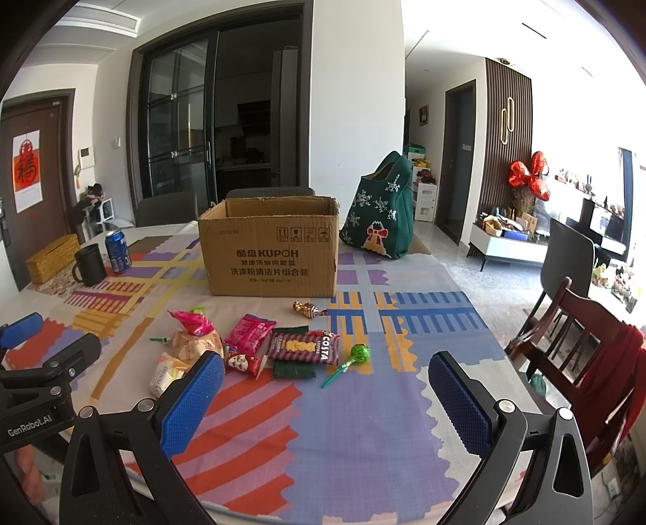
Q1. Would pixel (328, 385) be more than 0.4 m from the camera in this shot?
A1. no

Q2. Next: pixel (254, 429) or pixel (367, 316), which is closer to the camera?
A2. pixel (254, 429)

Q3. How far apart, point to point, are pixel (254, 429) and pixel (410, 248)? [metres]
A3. approximately 0.579 m

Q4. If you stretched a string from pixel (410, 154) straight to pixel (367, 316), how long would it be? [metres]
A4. approximately 4.035 m

